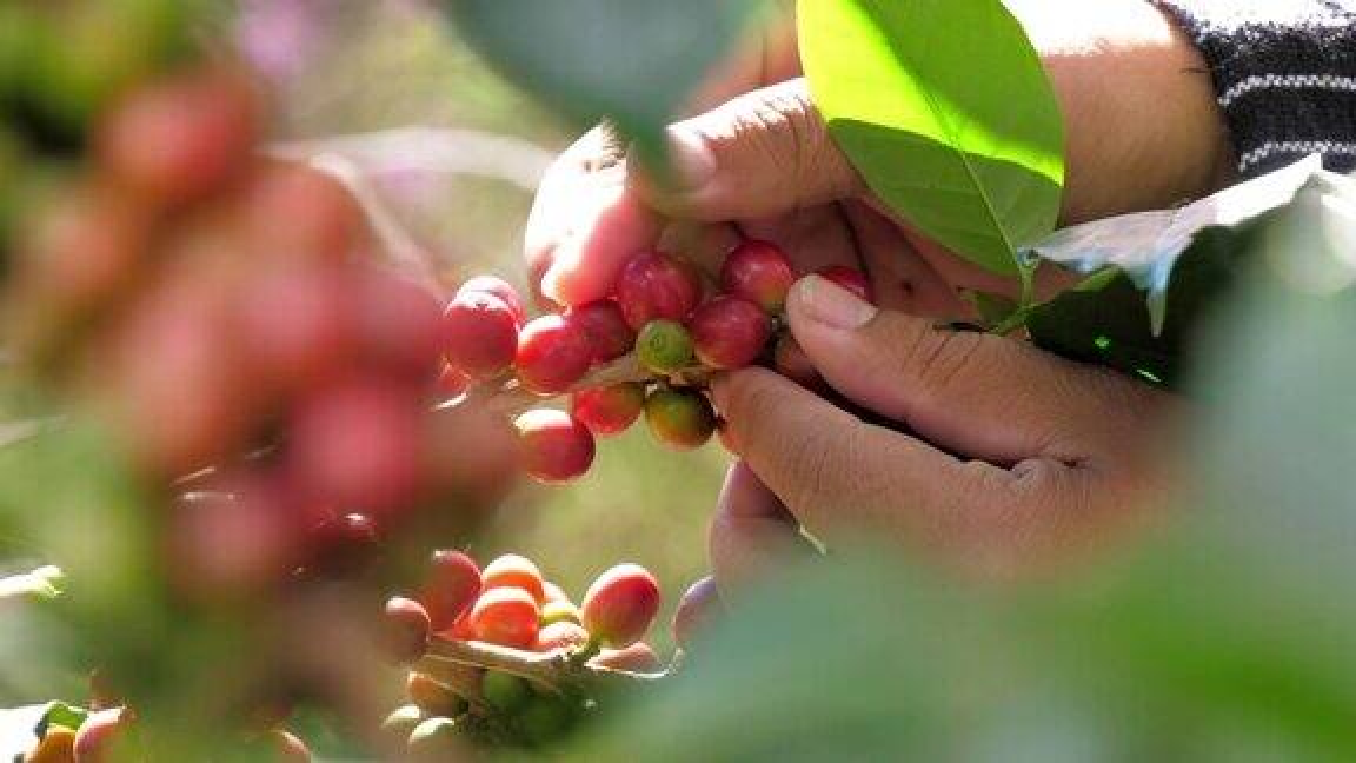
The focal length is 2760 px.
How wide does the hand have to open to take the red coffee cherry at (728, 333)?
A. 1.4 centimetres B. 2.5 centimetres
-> A
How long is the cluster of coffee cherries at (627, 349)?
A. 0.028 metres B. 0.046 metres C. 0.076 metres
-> C
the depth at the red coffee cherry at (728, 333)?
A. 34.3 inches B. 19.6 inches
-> B
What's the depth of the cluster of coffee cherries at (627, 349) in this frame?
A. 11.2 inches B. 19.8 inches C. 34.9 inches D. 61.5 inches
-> B
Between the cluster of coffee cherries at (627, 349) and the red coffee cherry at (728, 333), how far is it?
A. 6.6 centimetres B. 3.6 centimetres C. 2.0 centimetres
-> C
